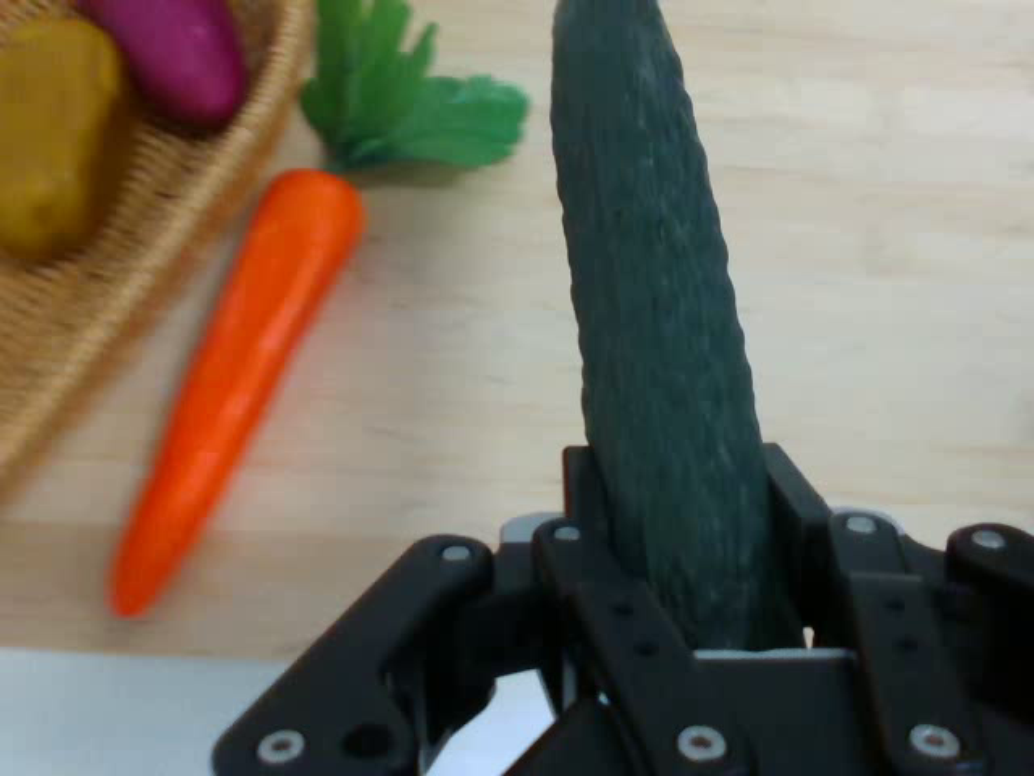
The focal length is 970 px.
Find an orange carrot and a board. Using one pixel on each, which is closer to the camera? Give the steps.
Orange carrot: pixel (235, 390), depth ~ 35.5 cm
Board: pixel (905, 241), depth ~ 42.5 cm
Compare the depths: 35.5 < 42.5
Closer: orange carrot
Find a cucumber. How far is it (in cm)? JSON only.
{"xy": [655, 324], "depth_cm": 17.3}
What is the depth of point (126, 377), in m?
0.377
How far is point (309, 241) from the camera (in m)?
0.371
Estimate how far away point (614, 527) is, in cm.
16.6
